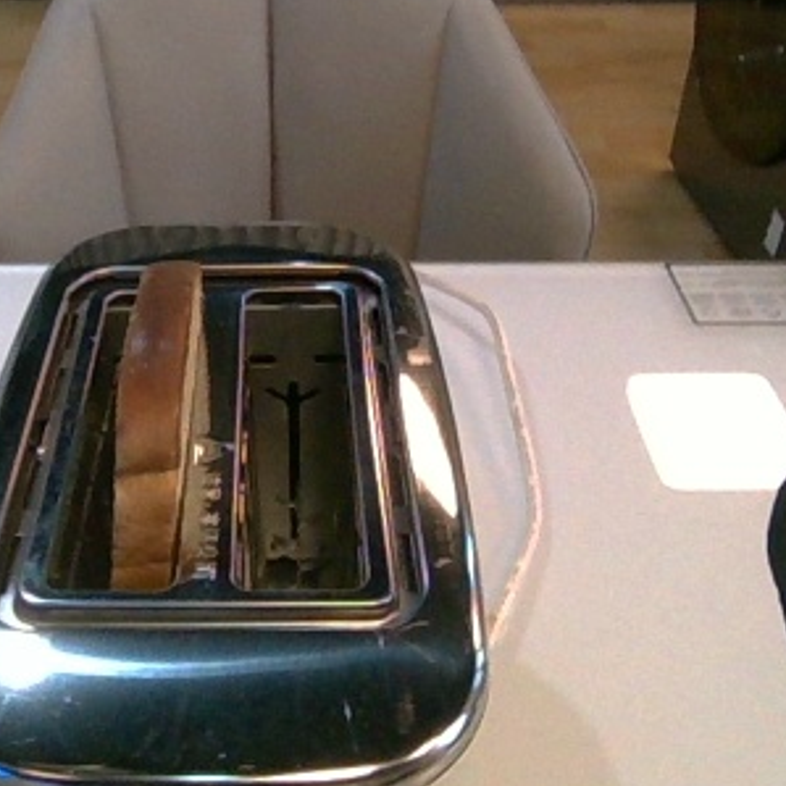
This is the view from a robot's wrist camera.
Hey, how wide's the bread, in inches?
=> 0.9 inches
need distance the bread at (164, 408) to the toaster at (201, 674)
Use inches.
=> 2.9 inches
